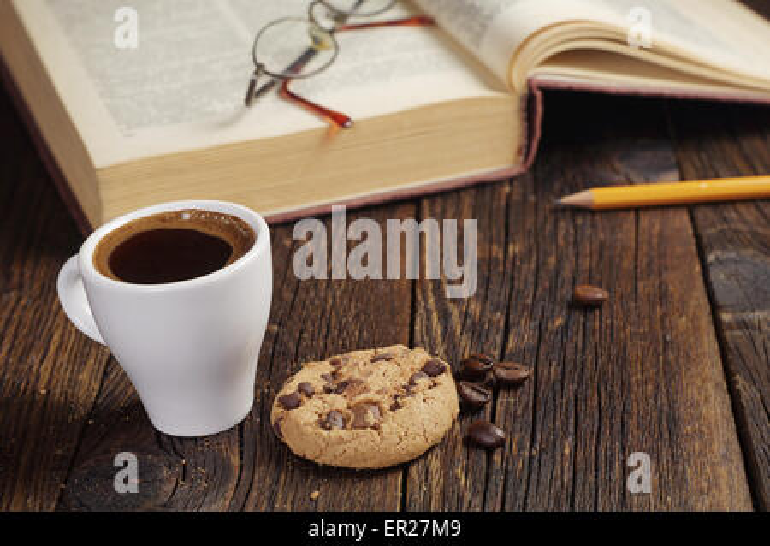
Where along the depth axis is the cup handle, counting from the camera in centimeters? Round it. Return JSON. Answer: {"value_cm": 49}
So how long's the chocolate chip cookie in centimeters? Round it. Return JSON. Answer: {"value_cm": 6}
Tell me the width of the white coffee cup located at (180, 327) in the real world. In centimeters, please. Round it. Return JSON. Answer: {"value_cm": 6}
